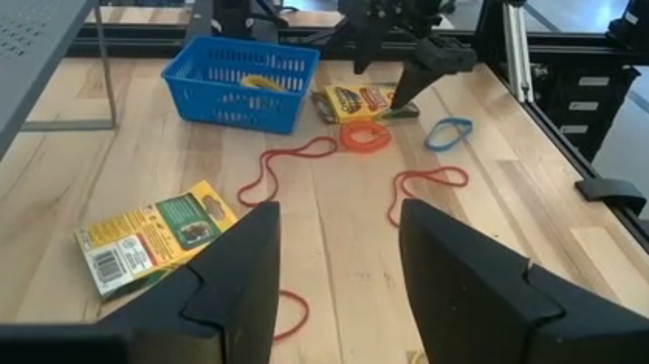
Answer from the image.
Q1. Judging by the image, how wide do you think the blue basket at pixel (216, 61) is? Roughly is fine.
A1. 17 centimeters.

